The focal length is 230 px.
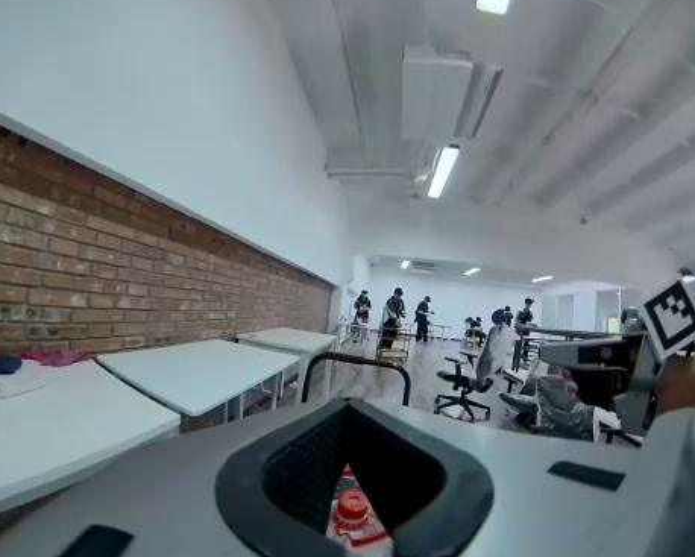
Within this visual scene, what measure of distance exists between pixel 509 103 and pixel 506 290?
419.8cm

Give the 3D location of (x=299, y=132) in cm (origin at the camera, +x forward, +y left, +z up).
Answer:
(192.0, 43.7, 136.8)

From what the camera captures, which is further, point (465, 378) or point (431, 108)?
point (465, 378)

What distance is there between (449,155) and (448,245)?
6.811 ft

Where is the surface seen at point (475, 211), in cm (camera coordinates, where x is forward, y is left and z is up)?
(402.1, -246.3, 130.2)

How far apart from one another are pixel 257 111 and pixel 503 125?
2788 millimetres

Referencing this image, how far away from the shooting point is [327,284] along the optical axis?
3889 millimetres

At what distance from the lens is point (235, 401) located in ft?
4.86

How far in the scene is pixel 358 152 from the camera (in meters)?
2.91

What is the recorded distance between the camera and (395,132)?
2634 mm

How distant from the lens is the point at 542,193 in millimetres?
3433

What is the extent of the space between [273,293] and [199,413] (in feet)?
5.37

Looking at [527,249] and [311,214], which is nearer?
[311,214]

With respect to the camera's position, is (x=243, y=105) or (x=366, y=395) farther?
(x=366, y=395)

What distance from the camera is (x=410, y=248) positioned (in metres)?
4.18

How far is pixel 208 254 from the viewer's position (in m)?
1.23

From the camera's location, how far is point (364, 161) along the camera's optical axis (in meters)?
3.08

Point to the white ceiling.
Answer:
(352, 28)
